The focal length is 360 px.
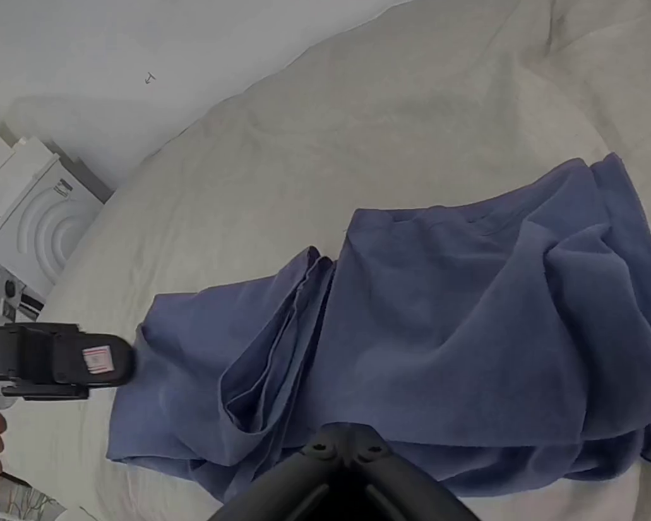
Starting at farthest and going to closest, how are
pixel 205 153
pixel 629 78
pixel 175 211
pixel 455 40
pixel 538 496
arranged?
pixel 205 153
pixel 175 211
pixel 455 40
pixel 629 78
pixel 538 496

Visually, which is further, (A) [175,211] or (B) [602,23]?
(A) [175,211]

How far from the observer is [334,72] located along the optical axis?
0.615m

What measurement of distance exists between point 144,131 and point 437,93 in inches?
54.29

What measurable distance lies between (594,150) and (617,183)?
3.03 inches

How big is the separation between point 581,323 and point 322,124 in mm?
426

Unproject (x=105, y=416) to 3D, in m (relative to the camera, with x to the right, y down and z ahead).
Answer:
(-0.261, 0.179, 0.346)

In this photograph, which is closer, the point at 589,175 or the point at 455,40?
the point at 589,175

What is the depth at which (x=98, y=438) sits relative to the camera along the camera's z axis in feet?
1.077

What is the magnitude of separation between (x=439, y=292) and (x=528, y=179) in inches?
4.51

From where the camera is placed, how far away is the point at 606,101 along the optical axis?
0.702 ft

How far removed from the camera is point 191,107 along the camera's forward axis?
1244mm

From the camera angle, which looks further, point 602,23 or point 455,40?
point 455,40

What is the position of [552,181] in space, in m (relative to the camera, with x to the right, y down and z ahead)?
(0.122, -0.044, 0.165)

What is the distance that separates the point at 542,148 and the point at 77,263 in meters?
1.208

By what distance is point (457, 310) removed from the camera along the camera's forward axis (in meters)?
0.158

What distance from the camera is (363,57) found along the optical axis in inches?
23.12

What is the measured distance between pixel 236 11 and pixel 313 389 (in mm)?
1215

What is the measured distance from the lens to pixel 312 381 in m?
0.185

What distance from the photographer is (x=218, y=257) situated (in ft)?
1.291

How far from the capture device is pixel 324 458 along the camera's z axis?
0.079 m

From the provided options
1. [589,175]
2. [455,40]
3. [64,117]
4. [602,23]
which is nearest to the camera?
[589,175]

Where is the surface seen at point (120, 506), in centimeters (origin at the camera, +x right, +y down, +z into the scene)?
(-19.8, 22.8, 25.2)
